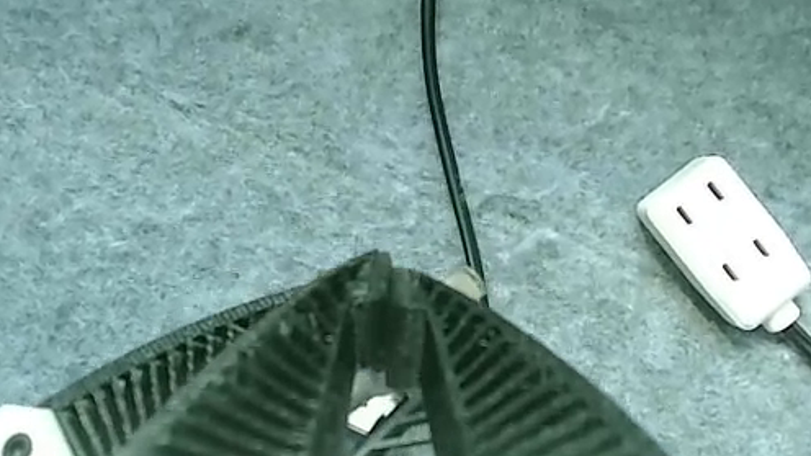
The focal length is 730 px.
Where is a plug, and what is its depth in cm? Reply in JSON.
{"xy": [703, 214], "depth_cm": 19.0}
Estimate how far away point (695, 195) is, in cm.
19.0
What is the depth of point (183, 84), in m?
0.22
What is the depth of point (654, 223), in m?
0.19
